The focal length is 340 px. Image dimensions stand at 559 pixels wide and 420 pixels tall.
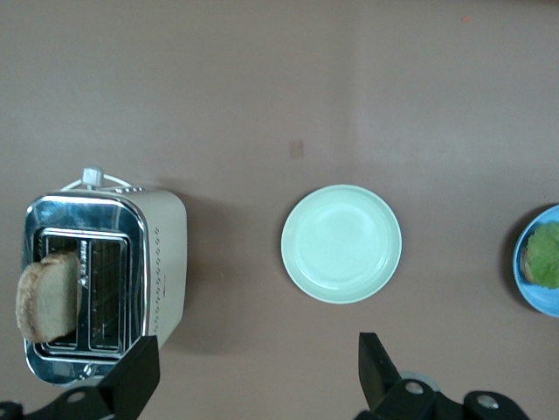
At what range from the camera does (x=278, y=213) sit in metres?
0.581

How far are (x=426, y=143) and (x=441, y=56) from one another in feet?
0.464

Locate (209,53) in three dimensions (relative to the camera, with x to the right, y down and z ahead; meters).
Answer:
(-0.120, -0.263, 0.554)

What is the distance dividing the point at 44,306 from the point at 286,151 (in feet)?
1.298

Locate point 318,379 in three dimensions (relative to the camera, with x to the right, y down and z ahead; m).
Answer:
(0.066, 0.300, 0.612)

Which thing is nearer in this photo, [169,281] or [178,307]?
[169,281]

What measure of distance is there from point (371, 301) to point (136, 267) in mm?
393

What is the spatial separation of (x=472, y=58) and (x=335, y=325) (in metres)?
0.506

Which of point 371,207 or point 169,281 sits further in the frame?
point 371,207

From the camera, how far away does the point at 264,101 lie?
56.1 centimetres

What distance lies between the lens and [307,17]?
547 mm

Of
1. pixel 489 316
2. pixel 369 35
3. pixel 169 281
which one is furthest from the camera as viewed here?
pixel 489 316

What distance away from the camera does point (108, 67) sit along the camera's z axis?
558mm

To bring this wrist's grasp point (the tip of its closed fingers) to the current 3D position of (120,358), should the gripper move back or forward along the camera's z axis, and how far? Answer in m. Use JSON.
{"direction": "forward", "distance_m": 0.258}

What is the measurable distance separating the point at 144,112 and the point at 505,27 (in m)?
0.608

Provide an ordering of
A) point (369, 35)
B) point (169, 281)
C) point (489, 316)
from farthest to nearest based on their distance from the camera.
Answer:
1. point (489, 316)
2. point (369, 35)
3. point (169, 281)

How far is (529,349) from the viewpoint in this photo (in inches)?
23.69

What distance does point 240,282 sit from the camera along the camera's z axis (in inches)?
23.41

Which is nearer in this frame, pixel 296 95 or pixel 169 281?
pixel 169 281

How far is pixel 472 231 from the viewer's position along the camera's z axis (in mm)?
580

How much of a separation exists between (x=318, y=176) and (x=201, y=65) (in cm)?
26.7

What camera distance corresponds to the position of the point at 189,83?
55.9 centimetres

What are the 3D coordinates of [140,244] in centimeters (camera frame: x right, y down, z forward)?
(-17.0, 3.7, 40.4)

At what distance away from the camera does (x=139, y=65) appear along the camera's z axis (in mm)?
557

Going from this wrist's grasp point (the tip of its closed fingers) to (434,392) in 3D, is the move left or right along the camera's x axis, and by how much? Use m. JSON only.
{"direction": "right", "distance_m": 0.057}

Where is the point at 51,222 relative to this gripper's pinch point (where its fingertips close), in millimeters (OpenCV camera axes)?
(-265, -52, 235)

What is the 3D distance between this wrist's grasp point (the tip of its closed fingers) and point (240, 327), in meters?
0.466
